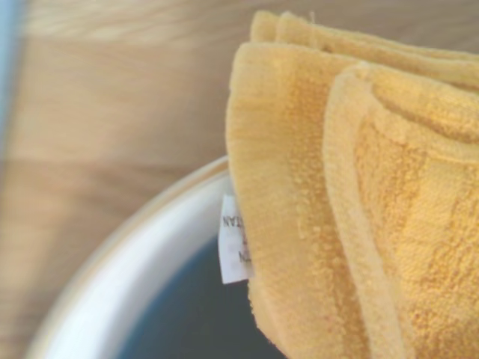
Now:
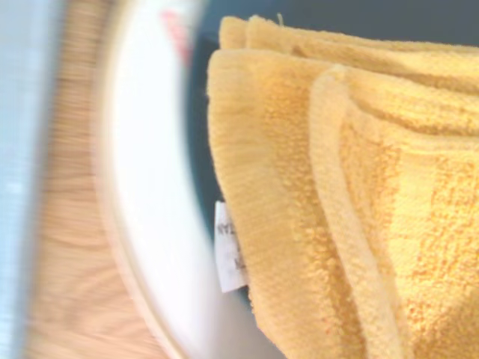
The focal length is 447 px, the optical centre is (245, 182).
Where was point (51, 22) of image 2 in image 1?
out of view
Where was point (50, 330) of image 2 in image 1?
out of view
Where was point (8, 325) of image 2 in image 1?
out of view
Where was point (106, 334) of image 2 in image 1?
out of view
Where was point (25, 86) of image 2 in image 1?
out of view
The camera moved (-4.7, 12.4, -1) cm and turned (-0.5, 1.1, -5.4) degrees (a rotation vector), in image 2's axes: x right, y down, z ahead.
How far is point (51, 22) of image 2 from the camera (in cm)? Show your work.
In image 1: out of view, so can't triangulate
Depth by eye ≈ 17.8 cm
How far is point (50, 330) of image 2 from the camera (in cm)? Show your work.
In image 1: out of view, so can't triangulate
Depth by eye ≈ 17.1 cm
